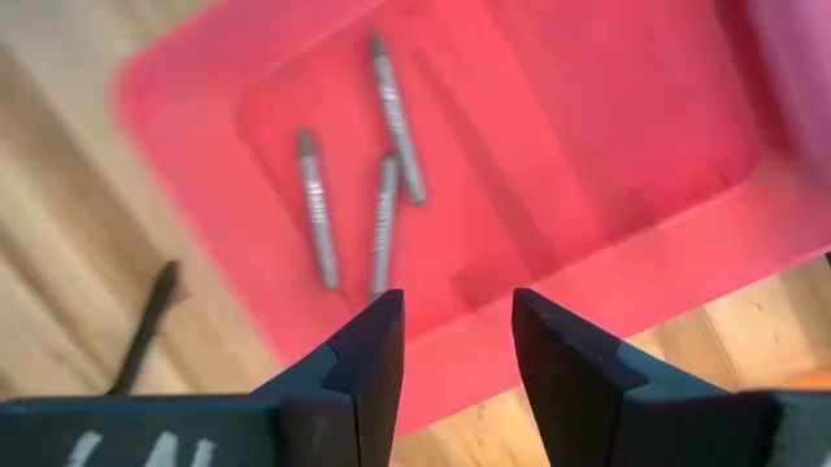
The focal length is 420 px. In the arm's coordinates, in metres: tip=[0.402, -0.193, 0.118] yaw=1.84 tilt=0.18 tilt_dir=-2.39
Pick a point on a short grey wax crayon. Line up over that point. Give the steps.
Short grey wax crayon: pixel (384, 77)
Going straight down, the gripper lands at: (463, 223)
Offset right in the picture ~ -0.040 m
Offset up in the picture ~ 0.075 m
Picture right, in the arm's axes = (cos(yaw), sin(yaw)) = (cos(1.84), sin(1.84)) = (-0.266, 0.964)
Picture up, in the arm's axes = (-sin(yaw), cos(yaw)) = (-0.964, -0.266)
Move = offset right * picture right + offset up * picture up = -0.040 * (-0.266, 0.964) + 0.075 * (-0.964, -0.266) = (-0.062, -0.059) m
Goal = tip + move = (0.402, -0.193) + (-0.062, -0.059) = (0.340, -0.252) m
Distance to move = sqrt((-0.062)**2 + (-0.059)**2) = 0.086 m
Lined up before moving (within 0.02 m)? 0.086 >= 0.02, so no
